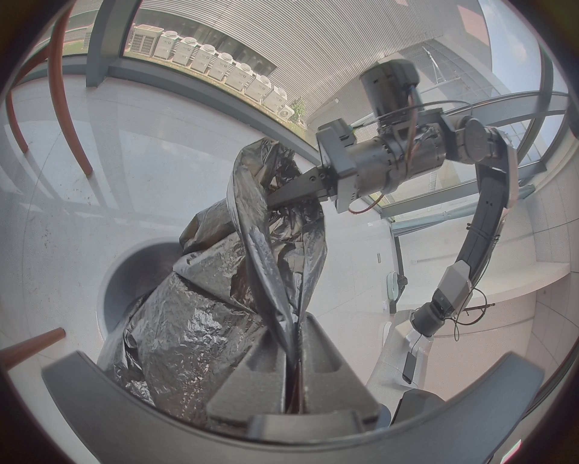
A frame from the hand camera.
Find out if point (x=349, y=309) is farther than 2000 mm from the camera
Nope
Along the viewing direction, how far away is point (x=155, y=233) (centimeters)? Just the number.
33.8
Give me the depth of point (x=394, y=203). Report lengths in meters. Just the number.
1.858
